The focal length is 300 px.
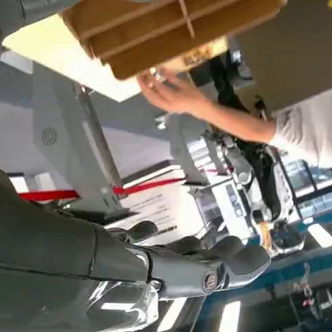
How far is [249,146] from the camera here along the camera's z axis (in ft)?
7.000

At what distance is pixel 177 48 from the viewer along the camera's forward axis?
0.318 meters

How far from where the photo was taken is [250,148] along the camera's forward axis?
213.7 centimetres

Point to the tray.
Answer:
[175,30]

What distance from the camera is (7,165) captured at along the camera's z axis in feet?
11.657
